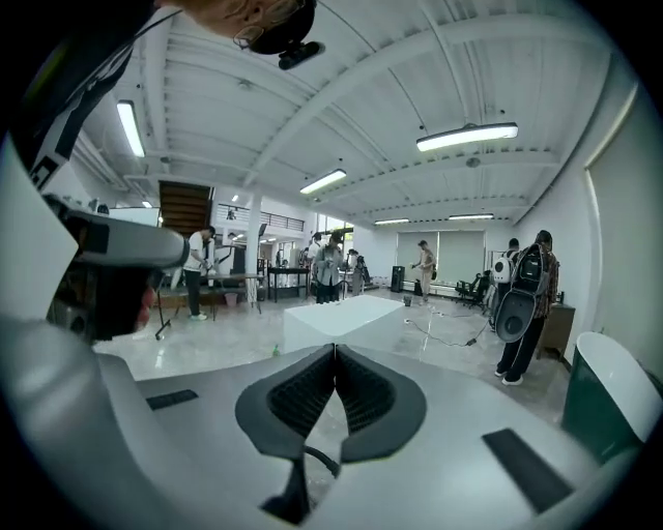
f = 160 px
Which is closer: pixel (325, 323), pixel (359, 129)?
Pixel (325, 323) is closer.
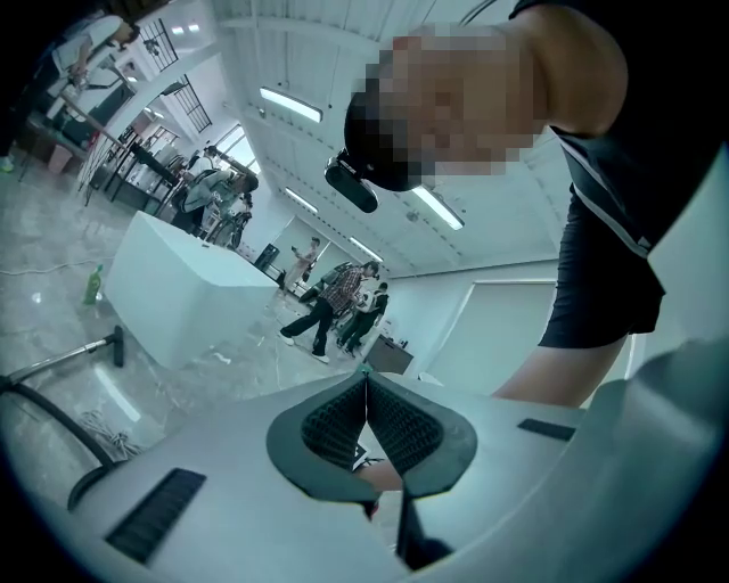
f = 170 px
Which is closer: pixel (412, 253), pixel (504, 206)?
Pixel (504, 206) is closer.
